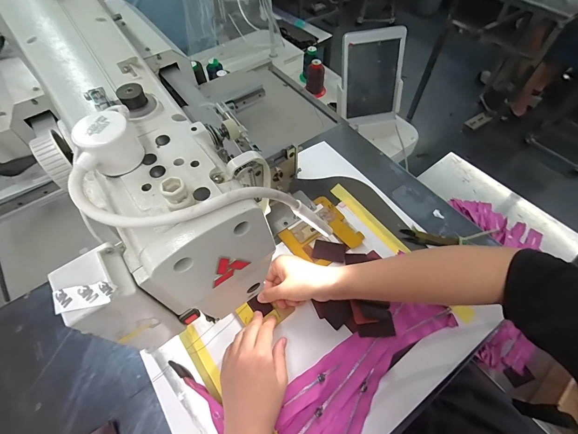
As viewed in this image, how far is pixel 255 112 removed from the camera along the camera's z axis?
0.65 meters

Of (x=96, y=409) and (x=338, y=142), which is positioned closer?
(x=96, y=409)

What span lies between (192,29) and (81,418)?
967 millimetres

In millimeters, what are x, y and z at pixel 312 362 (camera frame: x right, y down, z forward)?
(31, 196, 396)

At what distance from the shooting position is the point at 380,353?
39.3 cm

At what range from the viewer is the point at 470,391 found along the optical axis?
498 millimetres

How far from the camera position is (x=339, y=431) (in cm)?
35.4

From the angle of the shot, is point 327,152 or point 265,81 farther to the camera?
point 265,81

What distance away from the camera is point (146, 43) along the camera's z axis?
0.67m

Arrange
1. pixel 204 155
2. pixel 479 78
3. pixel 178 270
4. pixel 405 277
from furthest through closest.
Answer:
pixel 479 78 → pixel 405 277 → pixel 204 155 → pixel 178 270

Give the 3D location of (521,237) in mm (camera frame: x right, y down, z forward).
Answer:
(629, 56, 794)

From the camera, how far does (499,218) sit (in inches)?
30.15

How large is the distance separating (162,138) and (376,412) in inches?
15.63

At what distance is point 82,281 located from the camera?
198 millimetres

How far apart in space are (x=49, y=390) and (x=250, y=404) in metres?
0.28

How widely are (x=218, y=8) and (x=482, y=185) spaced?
0.95m

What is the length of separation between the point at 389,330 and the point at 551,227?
0.73 metres

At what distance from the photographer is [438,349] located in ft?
1.31

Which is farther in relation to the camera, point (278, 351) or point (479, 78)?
point (479, 78)

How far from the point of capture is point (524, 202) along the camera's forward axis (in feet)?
2.76

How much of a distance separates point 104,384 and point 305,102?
66.5cm

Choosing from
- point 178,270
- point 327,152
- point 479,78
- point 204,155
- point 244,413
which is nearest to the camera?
point 178,270

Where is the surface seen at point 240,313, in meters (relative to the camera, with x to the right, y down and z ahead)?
(-0.070, 0.140, 0.425)
